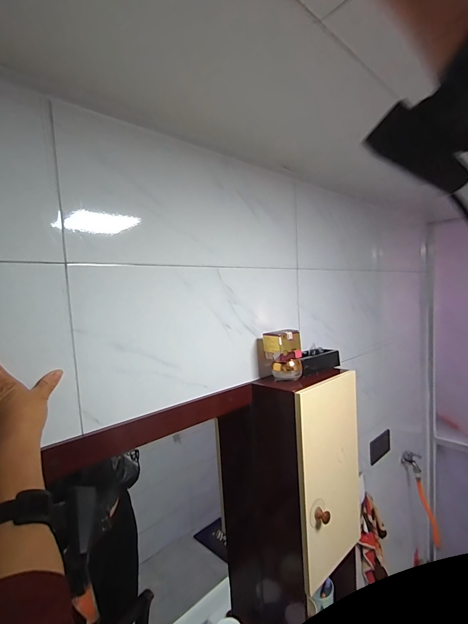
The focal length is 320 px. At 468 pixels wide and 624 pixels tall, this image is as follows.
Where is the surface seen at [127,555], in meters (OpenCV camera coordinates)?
(-0.401, 0.903, 1.109)

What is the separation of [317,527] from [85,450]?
629mm

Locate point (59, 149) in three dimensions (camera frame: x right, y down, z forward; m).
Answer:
(-0.257, -0.237, 0.457)

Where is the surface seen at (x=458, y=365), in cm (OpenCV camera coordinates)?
(111.9, 27.3, 166.3)

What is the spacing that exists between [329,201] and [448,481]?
1585 mm

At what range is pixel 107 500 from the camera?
899 millimetres

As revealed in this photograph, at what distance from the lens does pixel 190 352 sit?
63.8cm

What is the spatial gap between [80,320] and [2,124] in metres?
0.28

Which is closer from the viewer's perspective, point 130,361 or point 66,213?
point 66,213

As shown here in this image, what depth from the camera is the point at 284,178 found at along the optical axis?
0.82 meters

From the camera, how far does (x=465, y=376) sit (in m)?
1.63

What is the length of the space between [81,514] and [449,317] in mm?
1852

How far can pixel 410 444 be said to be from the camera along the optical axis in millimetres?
1724

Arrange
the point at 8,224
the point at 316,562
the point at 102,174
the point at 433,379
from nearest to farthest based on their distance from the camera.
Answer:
1. the point at 8,224
2. the point at 102,174
3. the point at 316,562
4. the point at 433,379

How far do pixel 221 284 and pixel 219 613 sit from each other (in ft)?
4.62

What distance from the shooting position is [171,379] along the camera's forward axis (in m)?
0.60

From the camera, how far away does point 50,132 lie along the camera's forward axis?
455 mm

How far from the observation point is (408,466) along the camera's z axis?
146.4cm

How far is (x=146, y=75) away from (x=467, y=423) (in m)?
1.96

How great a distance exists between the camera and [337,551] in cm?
75.0

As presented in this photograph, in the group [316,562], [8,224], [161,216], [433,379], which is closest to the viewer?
[8,224]

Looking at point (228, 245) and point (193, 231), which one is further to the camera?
point (228, 245)

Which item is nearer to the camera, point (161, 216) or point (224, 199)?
point (161, 216)
